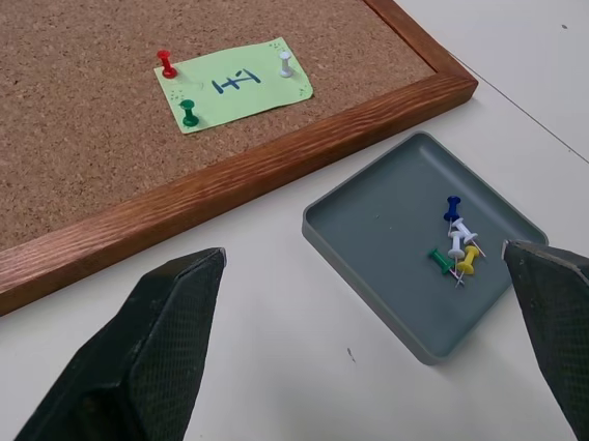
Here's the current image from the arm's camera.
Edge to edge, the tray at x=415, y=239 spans 90 millimeters.
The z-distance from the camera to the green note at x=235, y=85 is 219 millimeters.
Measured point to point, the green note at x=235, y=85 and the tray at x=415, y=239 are 125 millimeters apart.
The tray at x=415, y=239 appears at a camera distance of 201 millimeters.
